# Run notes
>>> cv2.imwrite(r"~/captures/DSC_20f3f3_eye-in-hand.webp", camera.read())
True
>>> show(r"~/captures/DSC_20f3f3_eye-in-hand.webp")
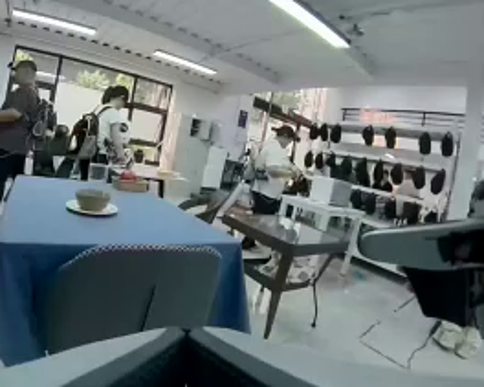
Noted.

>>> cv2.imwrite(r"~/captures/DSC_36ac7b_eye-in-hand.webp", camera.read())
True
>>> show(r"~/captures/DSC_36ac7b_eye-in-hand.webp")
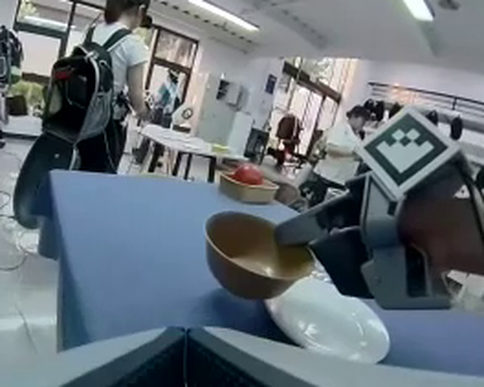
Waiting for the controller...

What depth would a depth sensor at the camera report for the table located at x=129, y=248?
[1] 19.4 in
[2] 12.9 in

[2] 12.9 in

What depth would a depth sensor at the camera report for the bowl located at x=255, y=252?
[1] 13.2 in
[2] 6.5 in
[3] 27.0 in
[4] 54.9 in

[1] 13.2 in

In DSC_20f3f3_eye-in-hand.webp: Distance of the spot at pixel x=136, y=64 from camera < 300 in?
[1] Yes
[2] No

[1] Yes

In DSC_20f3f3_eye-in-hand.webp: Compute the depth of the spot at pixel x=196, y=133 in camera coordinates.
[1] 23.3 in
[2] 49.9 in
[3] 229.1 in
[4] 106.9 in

[3] 229.1 in

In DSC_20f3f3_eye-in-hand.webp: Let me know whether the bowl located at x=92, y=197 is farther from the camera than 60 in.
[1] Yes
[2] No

[2] No

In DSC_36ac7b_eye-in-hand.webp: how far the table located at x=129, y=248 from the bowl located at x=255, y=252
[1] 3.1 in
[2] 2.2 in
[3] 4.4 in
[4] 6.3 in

[4] 6.3 in

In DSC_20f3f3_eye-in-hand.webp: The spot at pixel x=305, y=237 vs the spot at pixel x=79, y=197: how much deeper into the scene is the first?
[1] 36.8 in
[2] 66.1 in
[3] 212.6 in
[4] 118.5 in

[1] 36.8 in

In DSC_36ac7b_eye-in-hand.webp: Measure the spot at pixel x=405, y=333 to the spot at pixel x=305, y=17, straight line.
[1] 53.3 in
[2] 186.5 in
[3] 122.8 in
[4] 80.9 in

[2] 186.5 in

